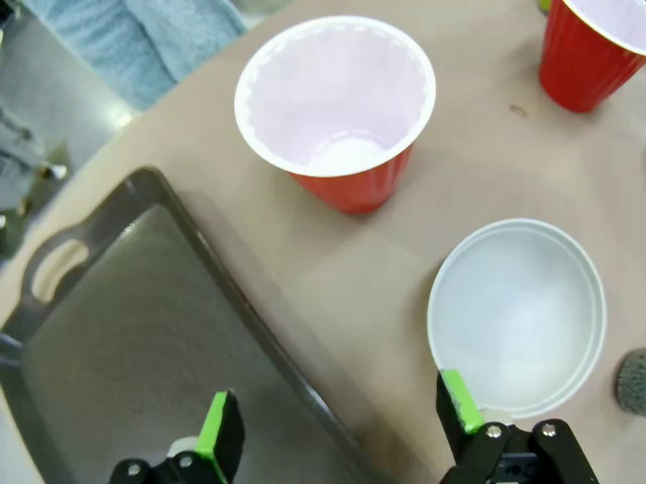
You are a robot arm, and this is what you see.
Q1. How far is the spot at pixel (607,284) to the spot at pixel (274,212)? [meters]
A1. Estimated: 0.278 meters.

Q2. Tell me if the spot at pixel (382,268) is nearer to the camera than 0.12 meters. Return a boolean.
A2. false

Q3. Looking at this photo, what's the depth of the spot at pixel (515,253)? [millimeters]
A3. I'd estimate 209 millimeters.

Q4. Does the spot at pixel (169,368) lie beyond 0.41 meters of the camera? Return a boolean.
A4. false

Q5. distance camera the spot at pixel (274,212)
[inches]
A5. Its depth is about 10.4 inches.

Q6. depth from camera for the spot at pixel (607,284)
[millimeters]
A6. It's about 233 millimeters away.

